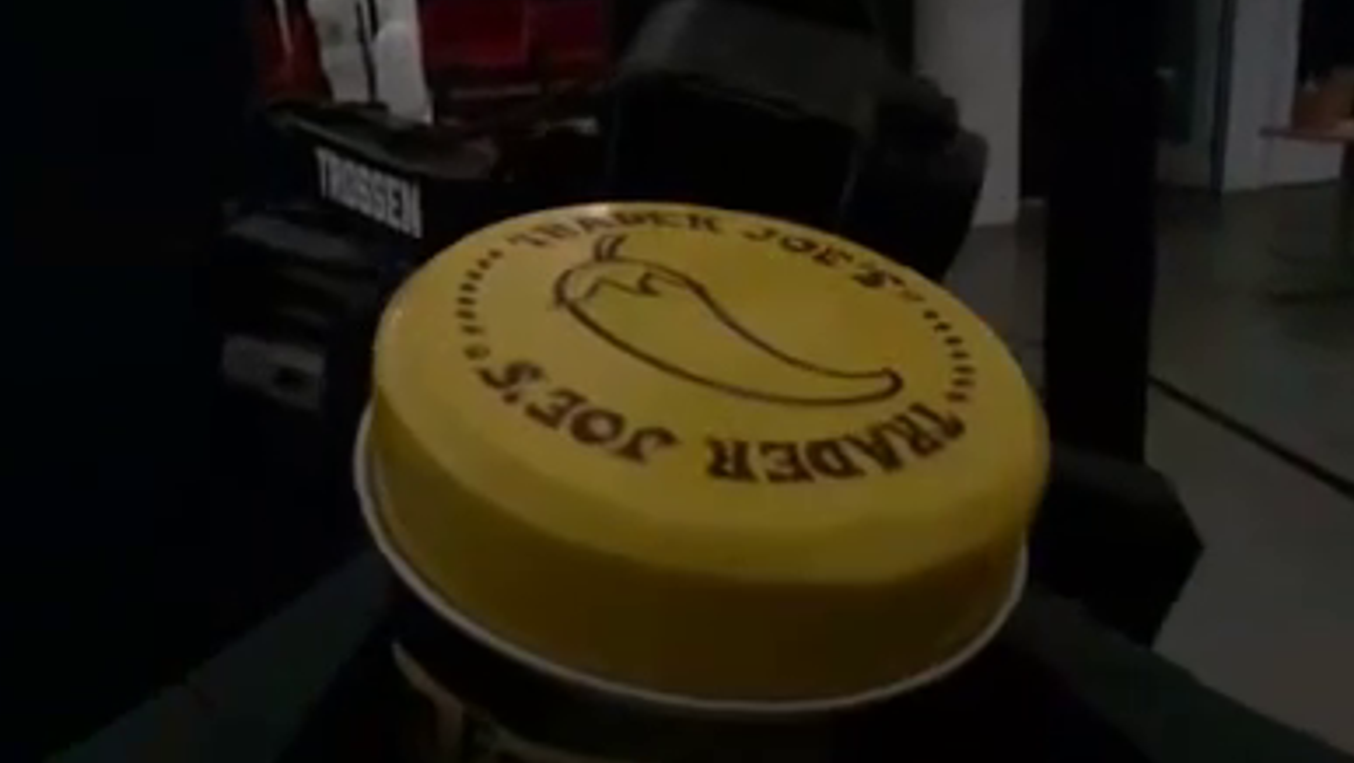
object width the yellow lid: 4.3 centimeters
